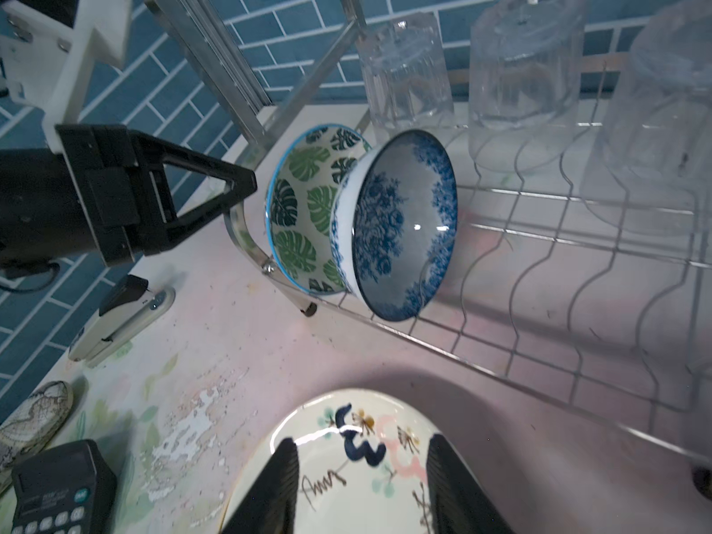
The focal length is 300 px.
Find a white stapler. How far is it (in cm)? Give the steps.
Position in the image: (122, 319)
Edges: (68, 357), (151, 289)
Apparent size = √((151 − 68)² + (357 − 289)²) = 107 px
True size ≈ 14.1 cm
Distance = focal length × true size / apparent size = 300 × 14.1 / 107 = 39.5 cm
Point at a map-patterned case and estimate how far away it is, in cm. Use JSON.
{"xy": [14, 443], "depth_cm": 36.7}
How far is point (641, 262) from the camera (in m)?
0.230
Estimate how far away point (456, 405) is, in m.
0.234
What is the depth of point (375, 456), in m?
0.211
